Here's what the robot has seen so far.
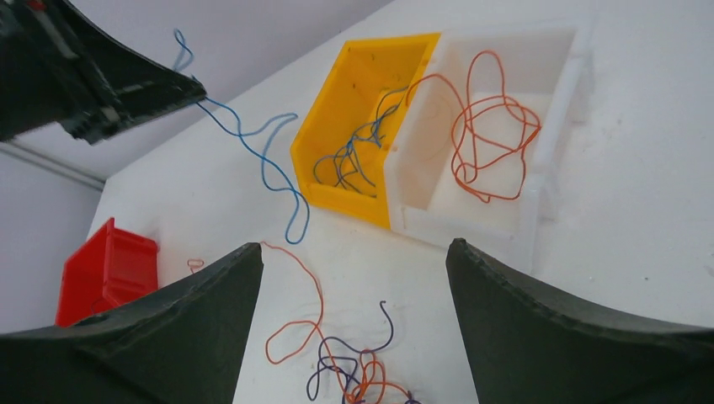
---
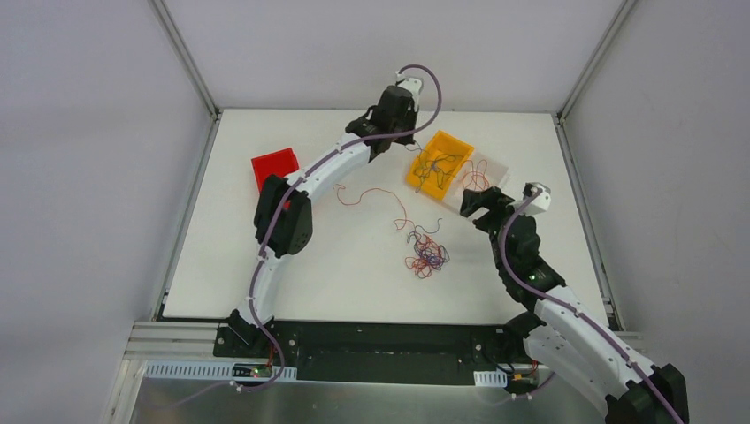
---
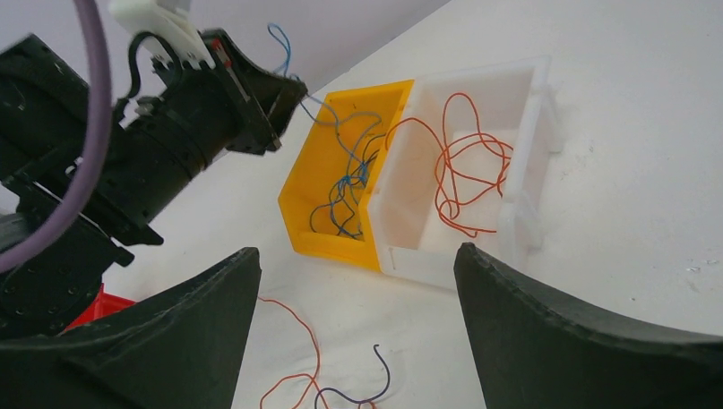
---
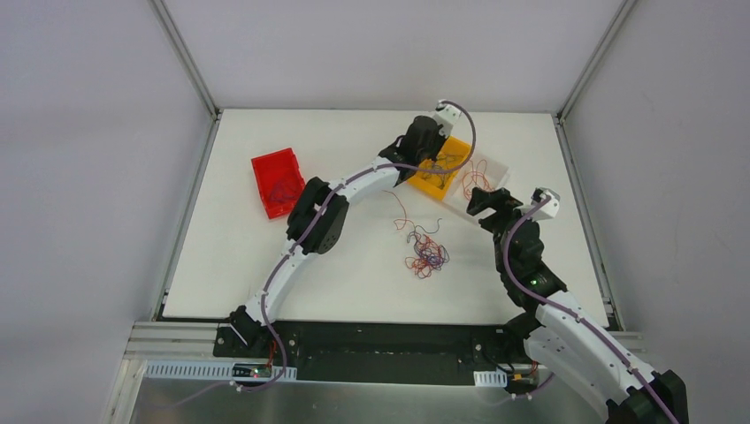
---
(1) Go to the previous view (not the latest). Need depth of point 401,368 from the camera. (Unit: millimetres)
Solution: 321 millimeters or so.
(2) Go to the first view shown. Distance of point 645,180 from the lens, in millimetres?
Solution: The camera is 262 millimeters from point 645,180.
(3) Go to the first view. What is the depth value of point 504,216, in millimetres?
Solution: Roughly 303 millimeters from the viewpoint.
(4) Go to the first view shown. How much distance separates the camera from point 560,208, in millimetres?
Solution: About 285 millimeters from the camera.
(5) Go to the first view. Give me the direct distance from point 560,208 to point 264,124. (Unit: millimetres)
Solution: 439 millimeters
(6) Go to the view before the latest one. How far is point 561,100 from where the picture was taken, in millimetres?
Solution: Somewhere near 359 millimeters.
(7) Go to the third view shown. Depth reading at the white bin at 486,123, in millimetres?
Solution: The camera is 358 millimeters from the white bin at 486,123.
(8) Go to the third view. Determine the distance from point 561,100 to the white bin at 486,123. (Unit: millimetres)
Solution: They're about 73 millimeters apart.
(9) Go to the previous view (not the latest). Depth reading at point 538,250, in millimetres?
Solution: Its depth is about 305 millimeters.
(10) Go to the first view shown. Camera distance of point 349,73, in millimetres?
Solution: Point 349,73 sits about 400 millimeters away.
